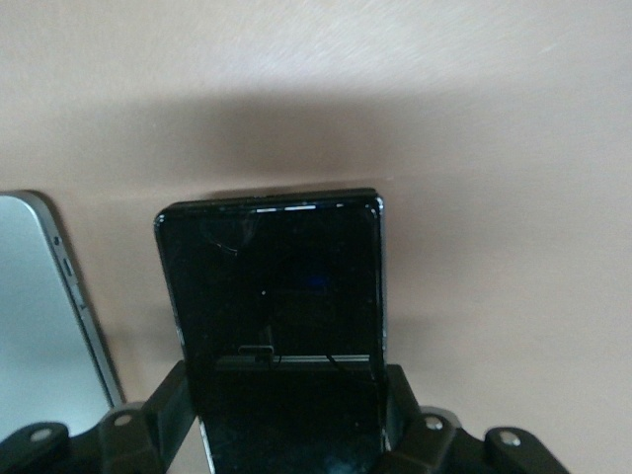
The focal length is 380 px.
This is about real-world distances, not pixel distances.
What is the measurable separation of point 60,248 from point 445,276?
0.165 metres

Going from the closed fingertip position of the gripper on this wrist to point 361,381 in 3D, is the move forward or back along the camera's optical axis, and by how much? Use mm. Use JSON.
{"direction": "back", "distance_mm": 29}

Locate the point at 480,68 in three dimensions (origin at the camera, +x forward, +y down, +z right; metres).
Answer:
(0.133, -0.060, 0.057)

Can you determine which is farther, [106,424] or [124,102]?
[124,102]

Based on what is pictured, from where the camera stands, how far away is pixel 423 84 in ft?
0.445

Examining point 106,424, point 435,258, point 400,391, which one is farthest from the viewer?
point 435,258

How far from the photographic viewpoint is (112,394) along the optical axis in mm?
189

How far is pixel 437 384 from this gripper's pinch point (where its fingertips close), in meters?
0.071

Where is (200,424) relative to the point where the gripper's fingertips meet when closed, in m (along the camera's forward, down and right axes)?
(-0.019, 0.011, -0.034)

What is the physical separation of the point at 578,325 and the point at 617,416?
5.9 centimetres

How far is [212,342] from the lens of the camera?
13.3cm

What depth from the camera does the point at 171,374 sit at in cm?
13.9

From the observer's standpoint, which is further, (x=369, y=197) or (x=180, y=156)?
(x=180, y=156)

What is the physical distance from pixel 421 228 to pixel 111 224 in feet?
0.422

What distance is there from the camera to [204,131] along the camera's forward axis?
14.5cm

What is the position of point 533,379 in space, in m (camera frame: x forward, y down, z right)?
(0.178, 0.066, 0.101)

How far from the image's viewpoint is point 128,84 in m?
0.140

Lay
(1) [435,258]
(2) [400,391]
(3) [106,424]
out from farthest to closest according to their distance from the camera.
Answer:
(1) [435,258] > (2) [400,391] > (3) [106,424]

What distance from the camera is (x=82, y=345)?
175 mm

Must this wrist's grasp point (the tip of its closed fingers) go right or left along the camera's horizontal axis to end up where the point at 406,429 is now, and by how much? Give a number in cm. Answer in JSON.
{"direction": "right", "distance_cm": 3.7}

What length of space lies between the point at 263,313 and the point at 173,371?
4.5 cm

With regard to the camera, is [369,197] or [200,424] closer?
[369,197]

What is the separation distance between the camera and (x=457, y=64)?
133 mm

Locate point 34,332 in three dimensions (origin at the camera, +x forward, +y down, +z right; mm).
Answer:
(173, 43, -130)

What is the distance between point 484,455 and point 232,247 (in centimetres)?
9.3

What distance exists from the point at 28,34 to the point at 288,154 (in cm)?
10.2

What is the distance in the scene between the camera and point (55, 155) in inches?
5.92
